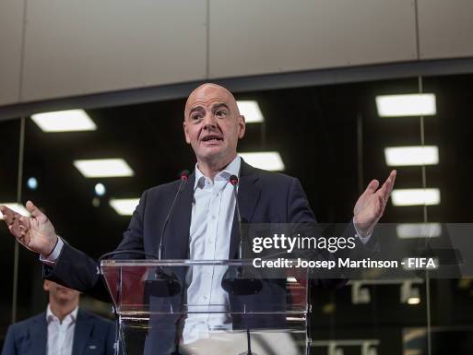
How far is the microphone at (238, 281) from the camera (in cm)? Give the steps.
Edges: (237, 177), (237, 295)
True size across the view ≈ 32.9 cm
Size in the image = 295 - 177 = 118 px
Focal length ≈ 930 px
Distance from the camera = focal length * true size / size in the image = 930 * 32.9 / 118 = 259.3 cm
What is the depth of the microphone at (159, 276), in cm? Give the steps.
Edges: (183, 171), (172, 295)
True size across the view ≈ 35.2 cm
Size in the image = sqrt((183 - 172)^2 + (295 - 171)^2) = 124 px
Distance from the camera = focal length * true size / size in the image = 930 * 35.2 / 124 = 264.0 cm
